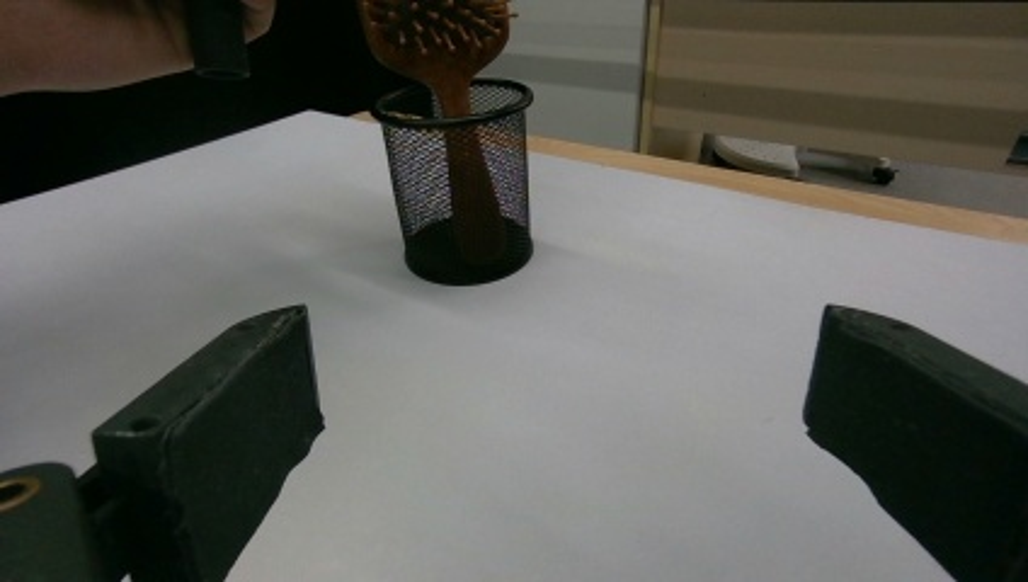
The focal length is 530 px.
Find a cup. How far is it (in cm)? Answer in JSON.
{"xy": [469, 183], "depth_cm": 28.5}
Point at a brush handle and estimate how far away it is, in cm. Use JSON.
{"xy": [469, 134], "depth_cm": 26.9}
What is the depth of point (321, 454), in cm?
21.5
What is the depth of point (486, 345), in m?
0.27
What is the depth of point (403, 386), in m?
0.24
